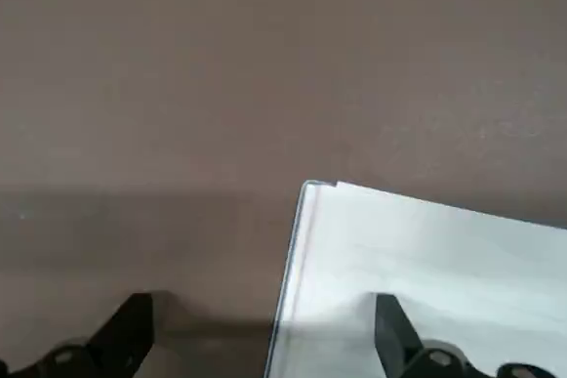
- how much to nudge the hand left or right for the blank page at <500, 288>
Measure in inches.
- Close to 3.4 inches right.
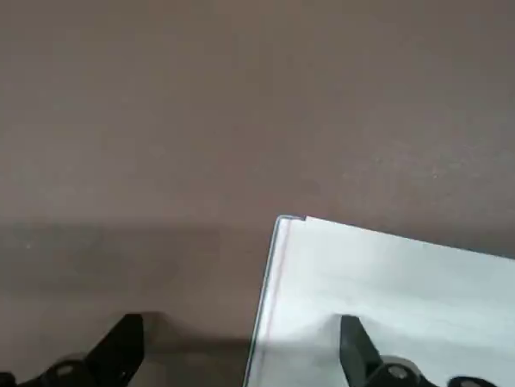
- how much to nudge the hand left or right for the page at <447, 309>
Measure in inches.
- Close to 3.4 inches right.
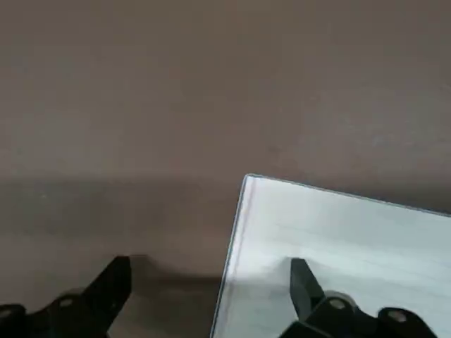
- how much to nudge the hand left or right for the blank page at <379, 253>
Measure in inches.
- Close to 3.4 inches right.
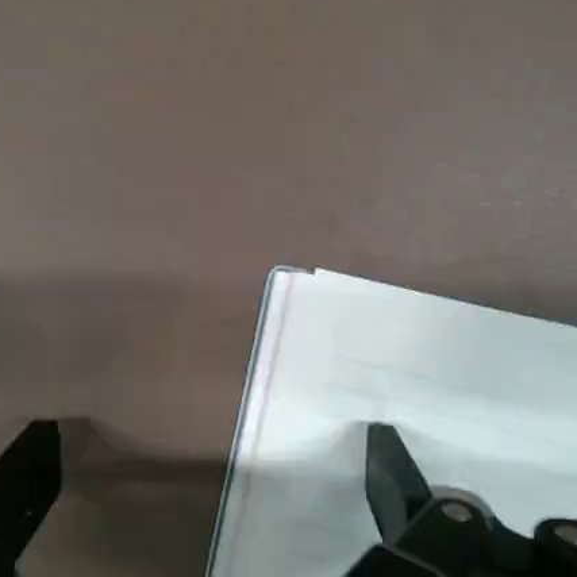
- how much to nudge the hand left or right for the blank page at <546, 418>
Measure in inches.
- Close to 3.5 inches right.
